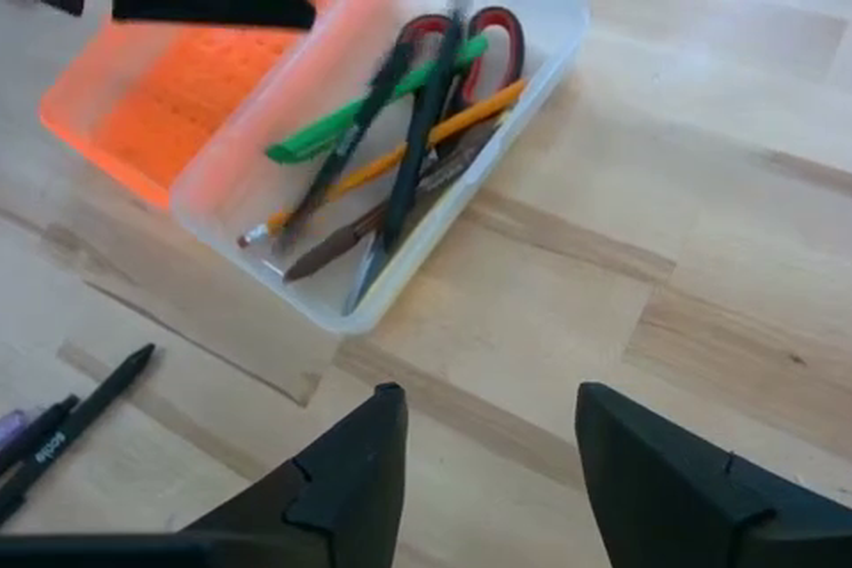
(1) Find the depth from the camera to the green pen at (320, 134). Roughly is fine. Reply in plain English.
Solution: The depth is 32cm.
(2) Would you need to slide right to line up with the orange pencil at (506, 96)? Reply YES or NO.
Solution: YES
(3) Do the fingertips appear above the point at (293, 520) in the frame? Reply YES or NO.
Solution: YES.
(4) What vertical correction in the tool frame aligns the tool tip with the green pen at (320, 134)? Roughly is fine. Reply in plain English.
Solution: Go 4cm up.
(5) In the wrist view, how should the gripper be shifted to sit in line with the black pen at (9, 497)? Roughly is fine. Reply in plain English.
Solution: Go 24cm to the left and 14cm down.
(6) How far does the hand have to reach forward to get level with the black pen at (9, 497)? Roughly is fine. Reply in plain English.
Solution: It's 15cm.
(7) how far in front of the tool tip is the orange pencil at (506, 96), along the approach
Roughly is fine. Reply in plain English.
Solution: Around 23cm forward.
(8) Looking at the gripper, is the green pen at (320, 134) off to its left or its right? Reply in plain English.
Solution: The green pen at (320, 134)? left.
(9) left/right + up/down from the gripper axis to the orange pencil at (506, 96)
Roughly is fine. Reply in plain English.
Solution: Go 2cm to the right and 6cm up.
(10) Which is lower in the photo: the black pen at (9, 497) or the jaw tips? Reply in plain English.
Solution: The black pen at (9, 497) is lower in the photo.
